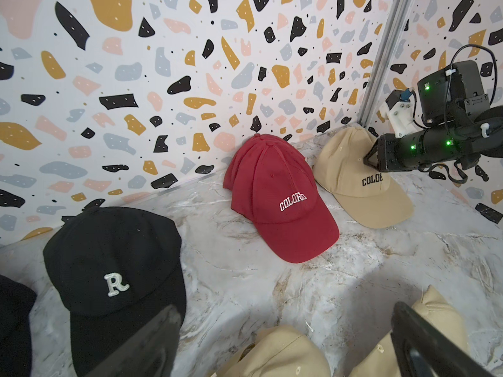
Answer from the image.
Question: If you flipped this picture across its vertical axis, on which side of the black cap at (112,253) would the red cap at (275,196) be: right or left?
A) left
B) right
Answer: A) left

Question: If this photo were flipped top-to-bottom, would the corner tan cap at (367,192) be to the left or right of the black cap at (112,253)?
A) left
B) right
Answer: B) right

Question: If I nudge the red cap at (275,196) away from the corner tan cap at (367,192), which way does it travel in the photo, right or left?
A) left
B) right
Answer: A) left

